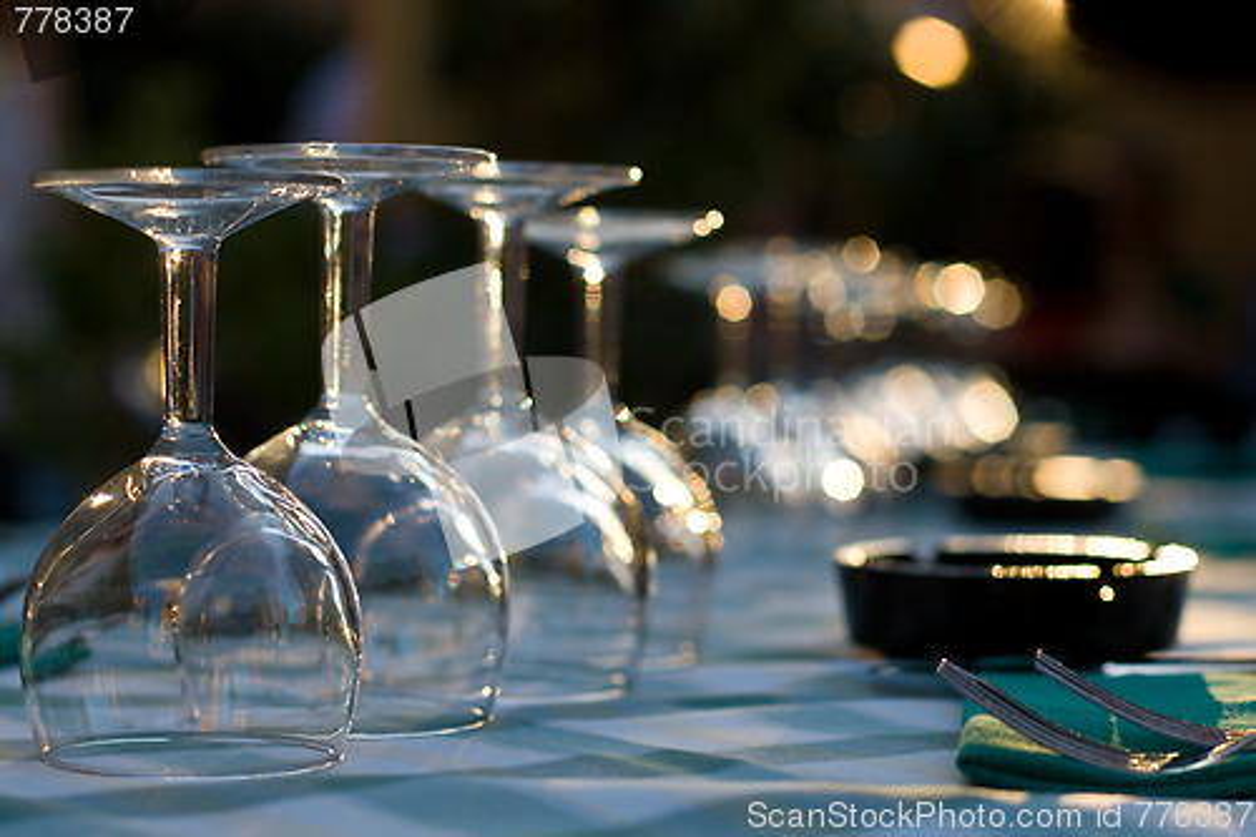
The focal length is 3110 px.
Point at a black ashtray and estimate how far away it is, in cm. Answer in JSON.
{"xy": [1016, 596], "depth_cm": 111.4}
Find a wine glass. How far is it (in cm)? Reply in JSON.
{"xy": [192, 551], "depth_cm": 90.3}
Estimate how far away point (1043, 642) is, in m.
1.112
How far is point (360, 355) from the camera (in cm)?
96.9
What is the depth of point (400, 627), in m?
0.999
